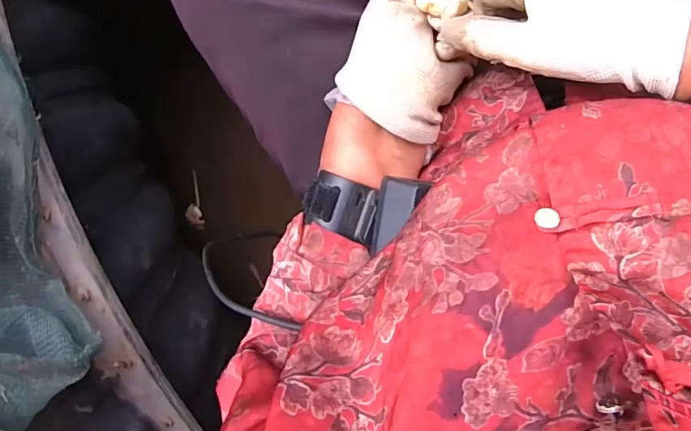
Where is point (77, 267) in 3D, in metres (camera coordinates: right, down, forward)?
(-0.261, 0.054, 0.427)

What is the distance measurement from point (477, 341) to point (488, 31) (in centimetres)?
16.8

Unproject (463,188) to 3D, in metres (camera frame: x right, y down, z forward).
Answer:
(0.055, -0.013, 0.226)

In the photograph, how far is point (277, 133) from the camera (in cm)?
36.5

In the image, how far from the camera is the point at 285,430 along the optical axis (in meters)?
0.20

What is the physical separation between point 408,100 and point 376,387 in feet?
0.55

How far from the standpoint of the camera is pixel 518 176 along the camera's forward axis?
8.59 inches

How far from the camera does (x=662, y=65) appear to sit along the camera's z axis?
0.664 ft

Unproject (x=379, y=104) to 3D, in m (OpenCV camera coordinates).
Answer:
(0.020, -0.066, 0.293)

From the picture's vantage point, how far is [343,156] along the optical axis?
0.31m

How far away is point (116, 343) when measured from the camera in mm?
460

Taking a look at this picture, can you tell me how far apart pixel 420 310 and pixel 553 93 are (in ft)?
0.56

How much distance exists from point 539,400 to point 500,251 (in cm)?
6.5

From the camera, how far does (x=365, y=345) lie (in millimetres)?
231

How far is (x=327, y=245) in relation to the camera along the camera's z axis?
30.8cm

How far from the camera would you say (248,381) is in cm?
27.8
